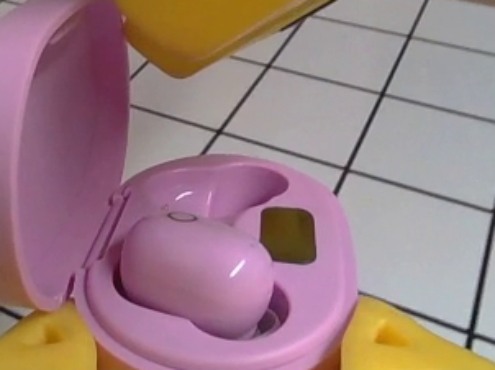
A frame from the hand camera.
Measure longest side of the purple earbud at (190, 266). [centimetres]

Approximately 2.0 centimetres.

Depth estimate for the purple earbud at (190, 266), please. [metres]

About 0.079 metres from the camera.

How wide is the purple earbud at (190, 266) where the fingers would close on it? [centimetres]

My estimate is 1.3 centimetres.

